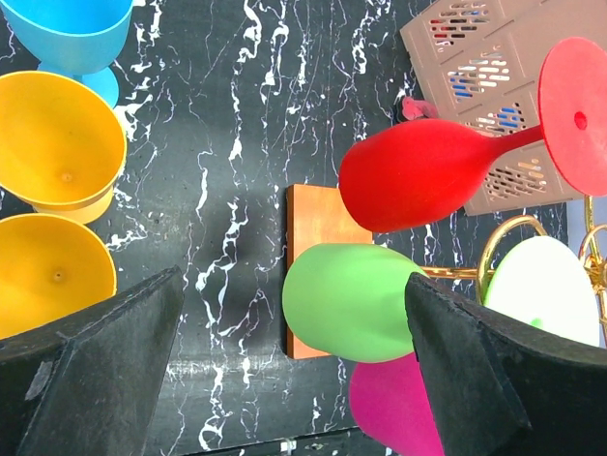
Quick check: how far is point 572,284 from point 216,365? Measure in centimeters. Leave out the unit. 36.0
Is point 578,150 farther from the camera than point 469,141, or is it the other way around? point 469,141
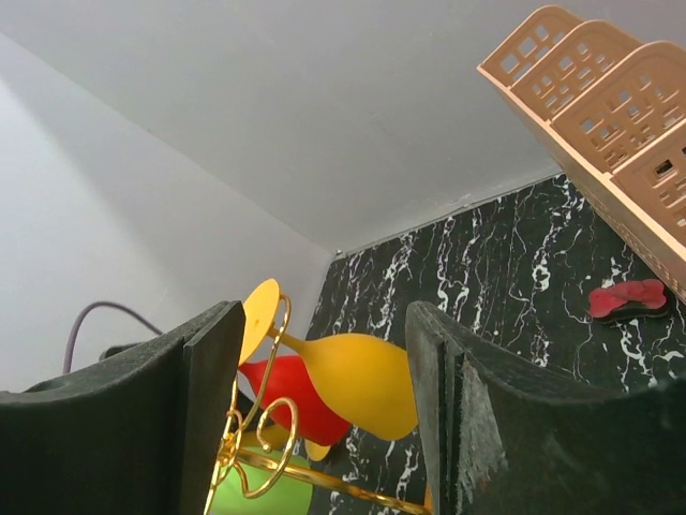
Quick check: how far is point 388,473 from point 158,201? Measure in centimeters. Leave out the unit. 67.4
Is point 48,322 farther from the camera than point 518,303, or is it the other way around? point 48,322
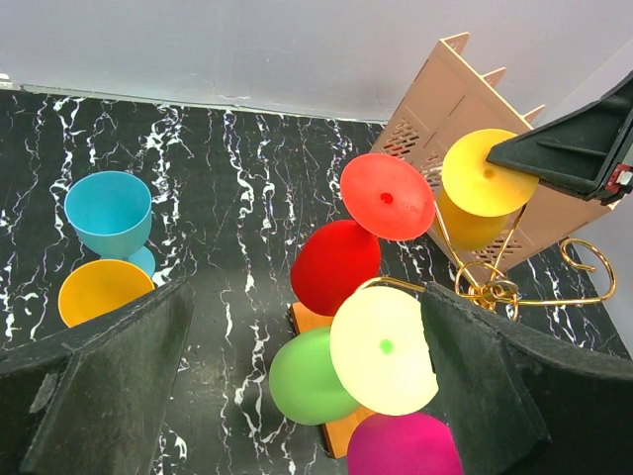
Quick check: how far is point 430,32 from point 144,285? Measure in centimeters. Leave out the unit. 65.5
Is point 613,166 farther from the camera than point 56,307, or is it the other way around? point 56,307
